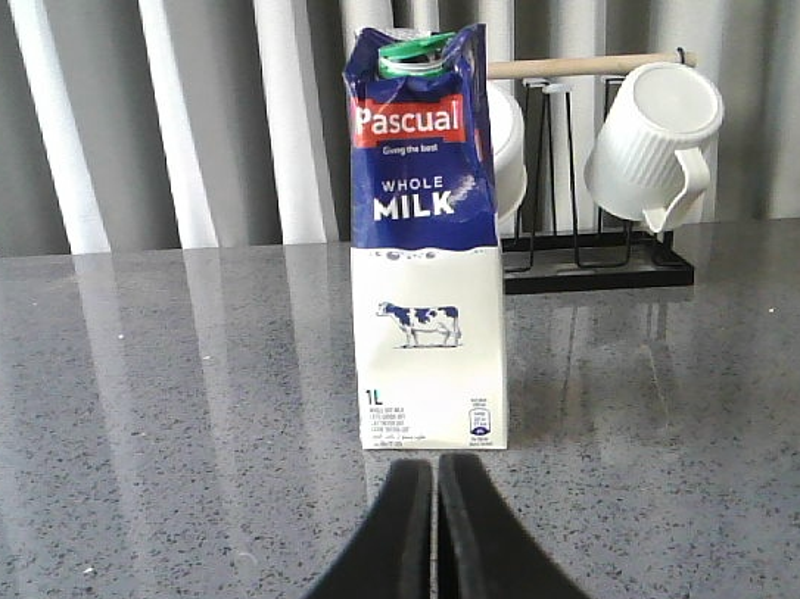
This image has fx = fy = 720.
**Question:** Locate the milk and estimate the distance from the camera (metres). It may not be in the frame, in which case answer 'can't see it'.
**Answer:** (425,243), 0.32 m

